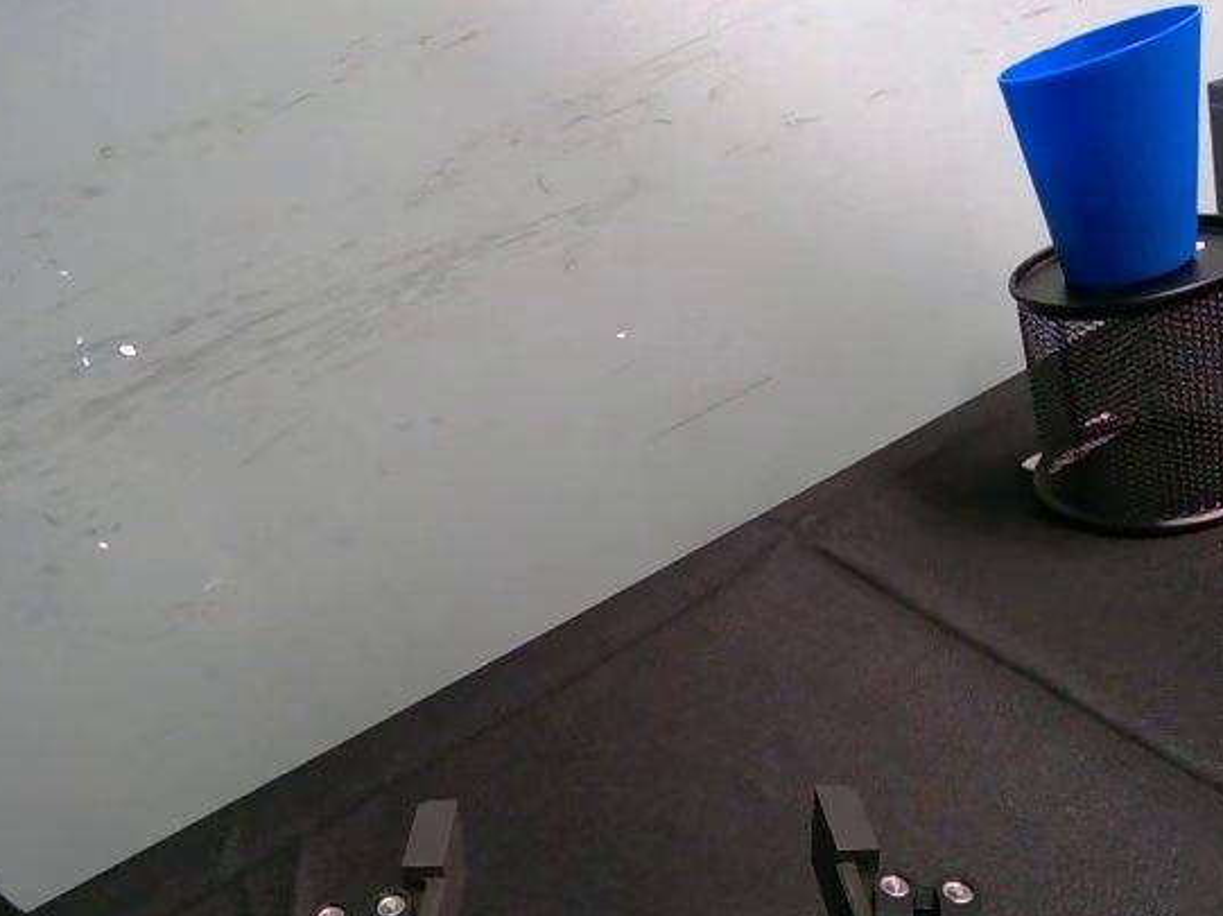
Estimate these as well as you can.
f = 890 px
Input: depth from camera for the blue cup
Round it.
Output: About 29 cm.
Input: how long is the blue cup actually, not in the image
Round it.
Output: About 9 cm.
